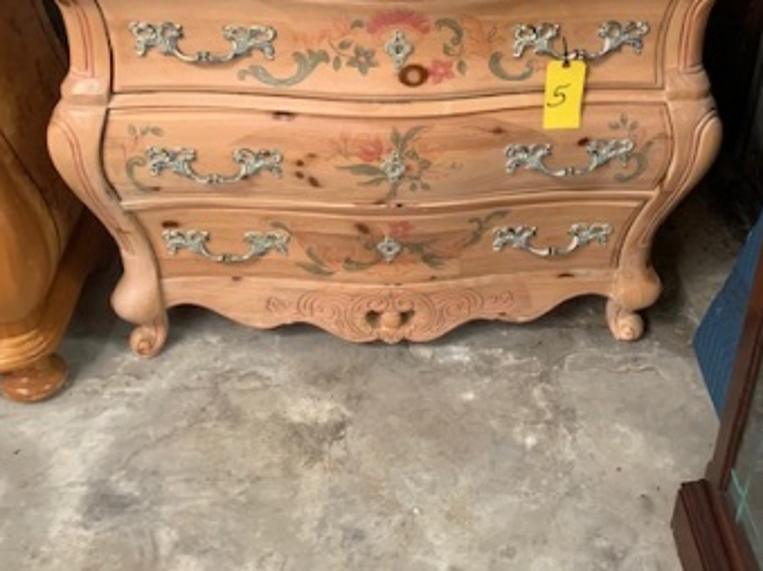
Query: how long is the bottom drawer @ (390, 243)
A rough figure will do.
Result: 0.7 m
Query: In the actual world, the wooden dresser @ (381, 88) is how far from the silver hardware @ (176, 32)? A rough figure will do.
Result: 0.3 m
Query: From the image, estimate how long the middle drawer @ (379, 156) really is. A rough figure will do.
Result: 0.8 m
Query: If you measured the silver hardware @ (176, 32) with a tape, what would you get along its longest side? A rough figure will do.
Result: 0.2 m
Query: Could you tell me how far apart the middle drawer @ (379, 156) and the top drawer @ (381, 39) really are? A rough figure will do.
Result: 0.2 m
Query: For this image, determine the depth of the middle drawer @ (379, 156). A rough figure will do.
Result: 2.0 m
